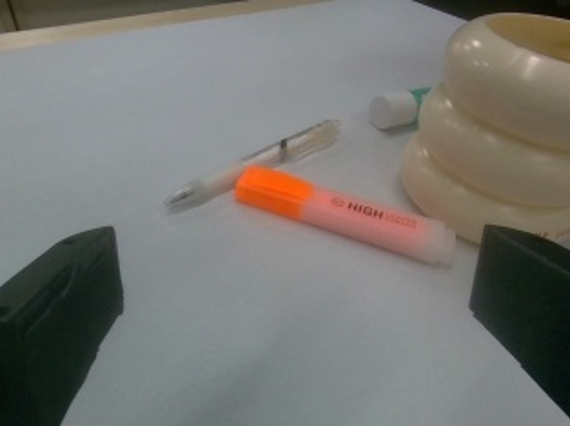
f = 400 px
The physical width of the highlighter comes out to 21 millimeters.
The estimated depth of the cream holder @ (x=518, y=151) from the camera is 180 millimeters.
The range from the camera to the highlighter is 203 millimeters.
From one end to the other, the highlighter is roughly 121 millimeters.
